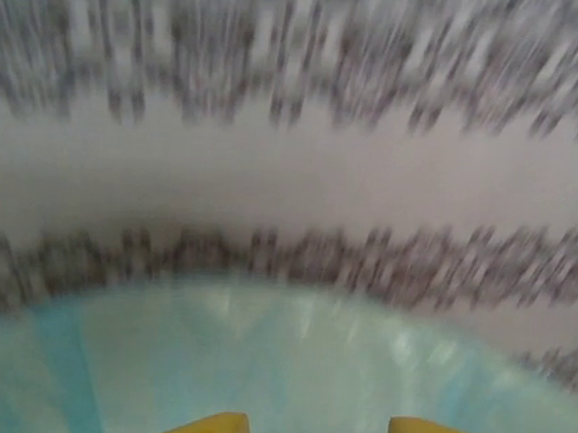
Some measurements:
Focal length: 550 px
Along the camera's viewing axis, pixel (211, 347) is 16 cm out.
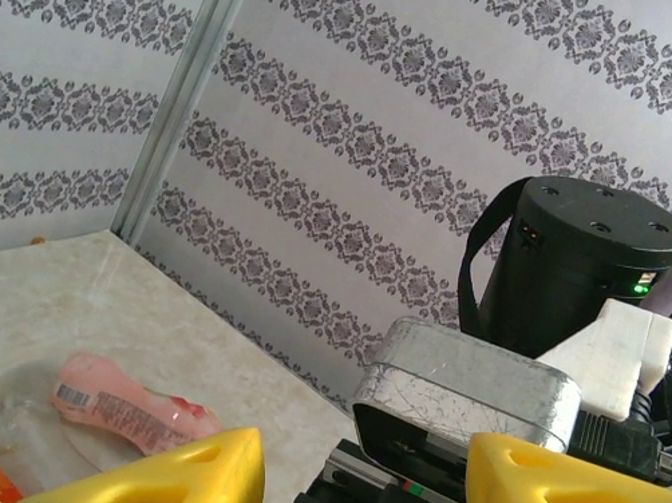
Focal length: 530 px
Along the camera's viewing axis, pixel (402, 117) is 74 cm out.
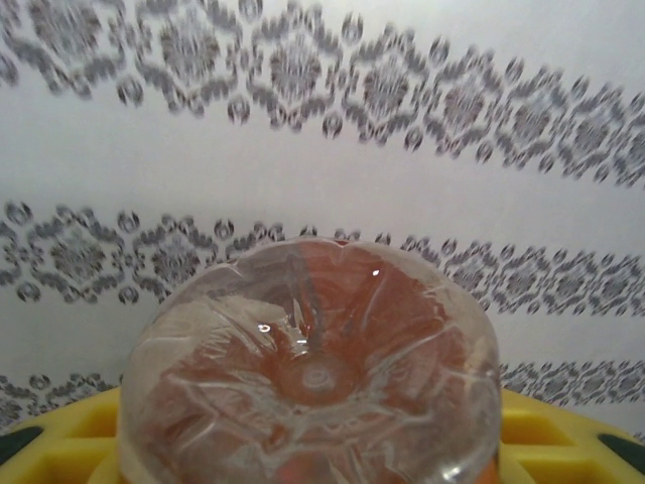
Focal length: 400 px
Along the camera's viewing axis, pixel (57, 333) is 27 cm out.
